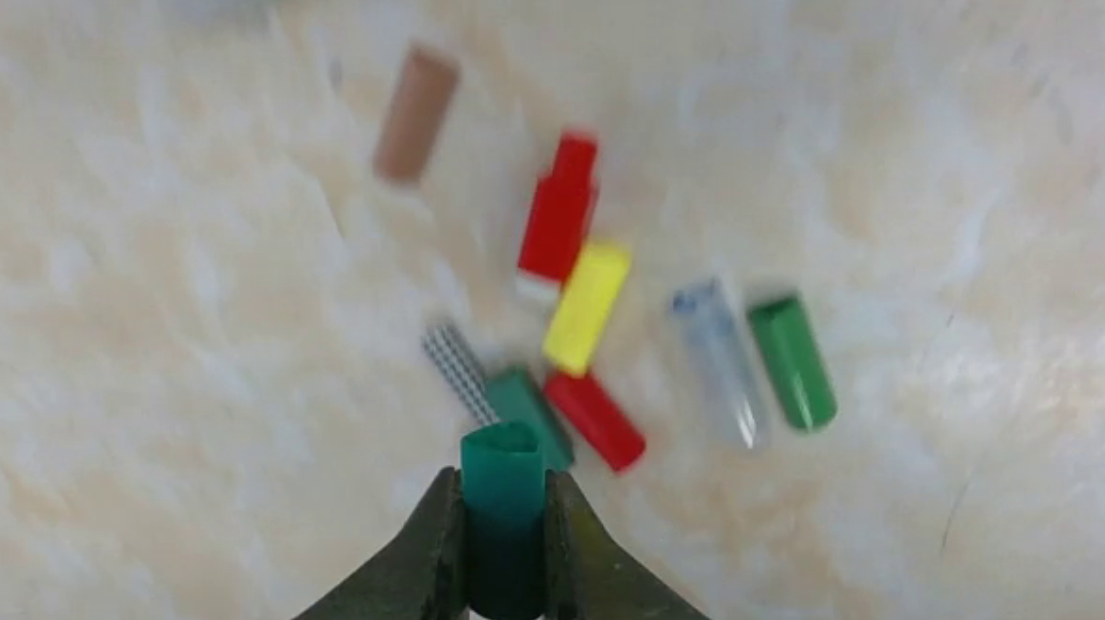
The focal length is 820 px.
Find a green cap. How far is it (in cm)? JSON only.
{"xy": [781, 330], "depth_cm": 18.1}
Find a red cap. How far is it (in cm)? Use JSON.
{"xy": [576, 396], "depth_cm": 20.7}
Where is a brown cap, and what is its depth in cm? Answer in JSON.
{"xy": [427, 85], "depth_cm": 18.7}
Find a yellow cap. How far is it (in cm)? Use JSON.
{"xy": [598, 276], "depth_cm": 18.9}
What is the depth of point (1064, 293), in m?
0.167
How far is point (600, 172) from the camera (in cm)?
19.0
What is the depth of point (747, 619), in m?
0.228
